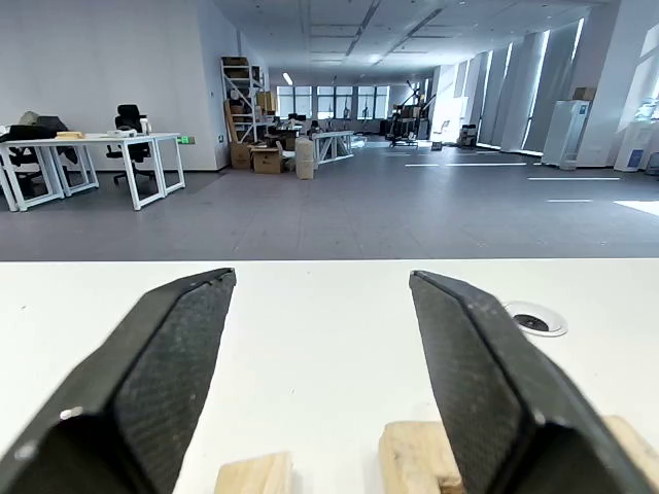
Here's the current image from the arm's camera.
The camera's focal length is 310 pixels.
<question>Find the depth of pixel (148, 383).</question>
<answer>56mm</answer>
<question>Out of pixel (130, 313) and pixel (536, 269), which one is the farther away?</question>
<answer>Pixel (536, 269)</answer>
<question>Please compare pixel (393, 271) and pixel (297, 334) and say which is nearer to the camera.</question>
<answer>Pixel (297, 334)</answer>
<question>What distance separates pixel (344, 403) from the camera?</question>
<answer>218mm</answer>
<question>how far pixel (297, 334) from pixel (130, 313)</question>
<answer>229mm</answer>
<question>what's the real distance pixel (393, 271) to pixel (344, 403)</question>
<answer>217mm</answer>
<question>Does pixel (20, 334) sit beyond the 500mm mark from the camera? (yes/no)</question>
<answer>No</answer>
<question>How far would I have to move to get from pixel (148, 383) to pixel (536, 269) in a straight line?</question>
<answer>467mm</answer>
